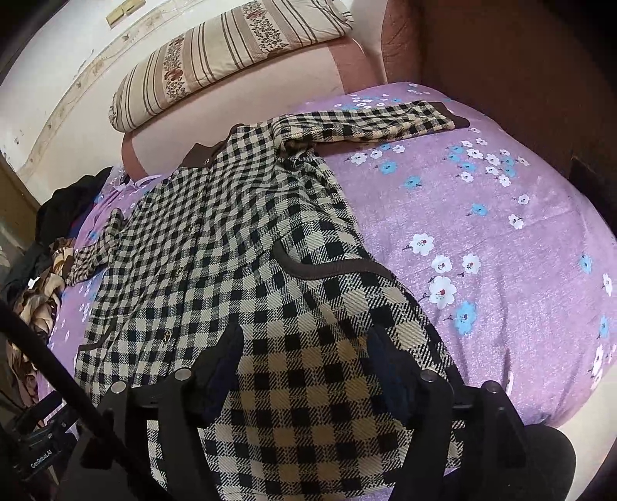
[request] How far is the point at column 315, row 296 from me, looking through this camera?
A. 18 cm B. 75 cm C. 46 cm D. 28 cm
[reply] A
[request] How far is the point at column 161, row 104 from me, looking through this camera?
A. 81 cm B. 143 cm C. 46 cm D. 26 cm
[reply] C
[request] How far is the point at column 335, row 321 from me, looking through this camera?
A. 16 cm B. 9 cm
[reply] A
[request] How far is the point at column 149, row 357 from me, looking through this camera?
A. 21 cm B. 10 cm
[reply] A
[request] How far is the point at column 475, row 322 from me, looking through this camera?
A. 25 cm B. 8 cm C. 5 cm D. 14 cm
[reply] D
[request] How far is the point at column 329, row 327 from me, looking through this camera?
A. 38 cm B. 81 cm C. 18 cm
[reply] C
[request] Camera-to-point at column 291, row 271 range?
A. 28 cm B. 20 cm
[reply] B
